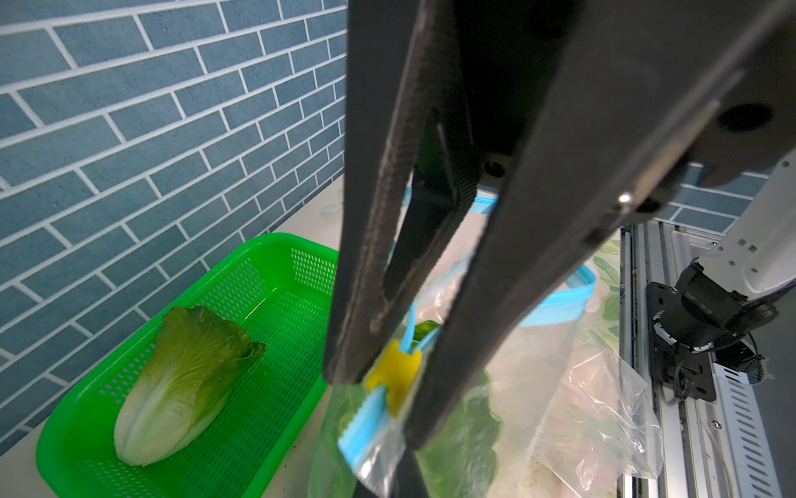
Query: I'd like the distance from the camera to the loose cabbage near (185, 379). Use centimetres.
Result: Estimated at 32.9 cm.
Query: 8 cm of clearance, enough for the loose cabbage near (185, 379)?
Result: no
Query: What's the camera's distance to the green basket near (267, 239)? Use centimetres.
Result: About 47.9 cm from the camera.
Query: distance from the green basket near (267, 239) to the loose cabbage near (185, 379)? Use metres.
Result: Estimated: 0.227 m.
